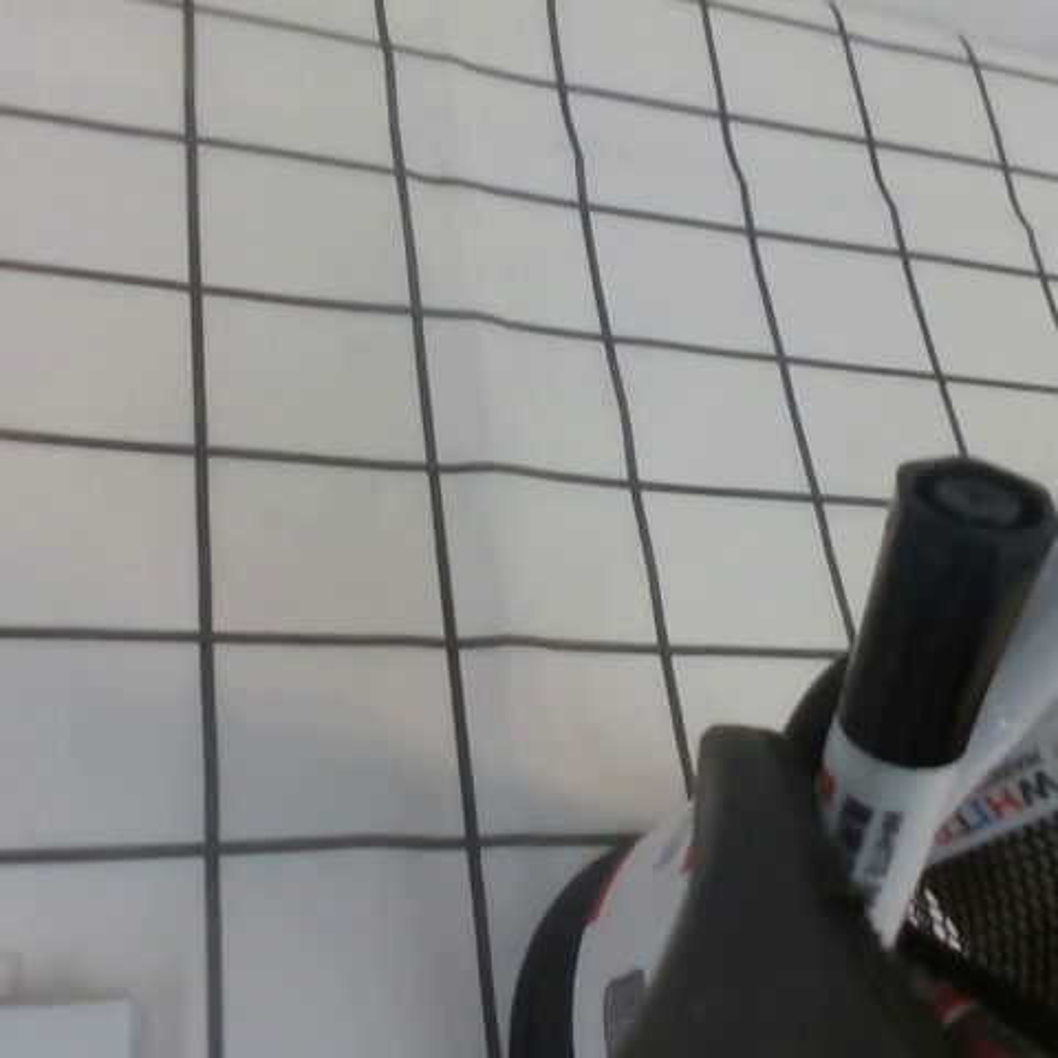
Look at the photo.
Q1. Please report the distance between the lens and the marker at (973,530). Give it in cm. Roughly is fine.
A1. Approx. 13 cm

